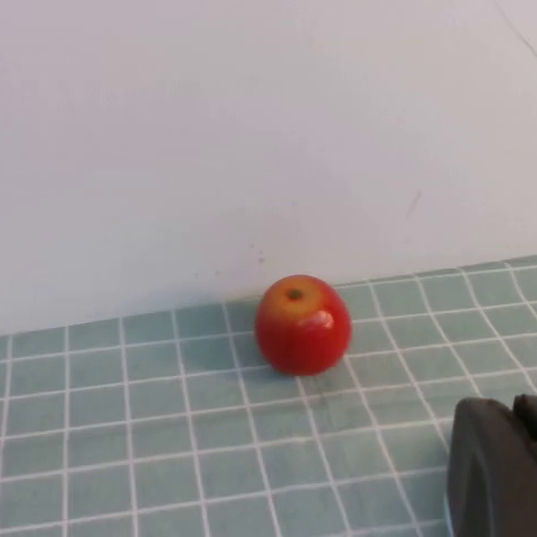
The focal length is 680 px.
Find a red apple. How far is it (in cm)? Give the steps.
Location: (303, 323)
Edges: (303, 275), (303, 374)
Span in pixels = 374 − 275 = 99 px
Real span ≈ 8.5 cm
Distance from the camera = focal length × real span / span in pixels = 680 × 8.5 / 99 = 58.4 cm
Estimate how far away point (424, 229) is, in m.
0.663
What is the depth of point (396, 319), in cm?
65.3
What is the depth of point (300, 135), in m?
0.554
